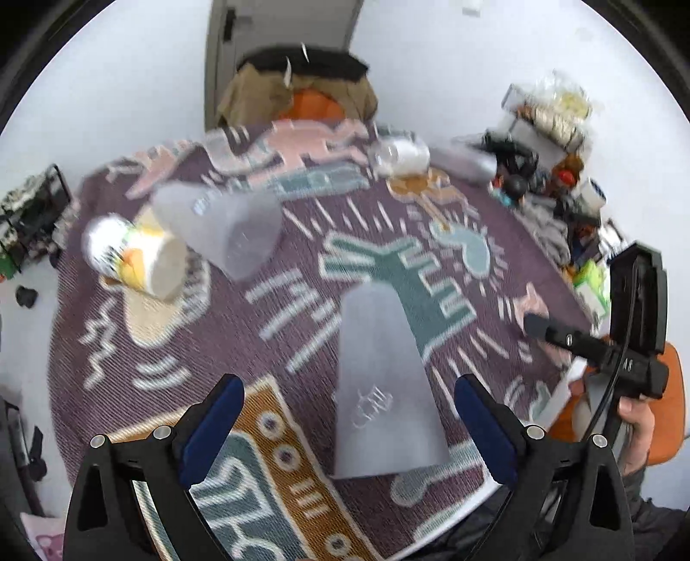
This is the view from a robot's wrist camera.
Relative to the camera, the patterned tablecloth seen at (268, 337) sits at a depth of 228mm.
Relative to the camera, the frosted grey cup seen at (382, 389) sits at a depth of 224mm.
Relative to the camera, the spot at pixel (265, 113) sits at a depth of 777mm.
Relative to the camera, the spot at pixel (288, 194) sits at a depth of 340mm.
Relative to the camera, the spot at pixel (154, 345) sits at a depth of 193mm.
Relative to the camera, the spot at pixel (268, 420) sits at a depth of 189mm.
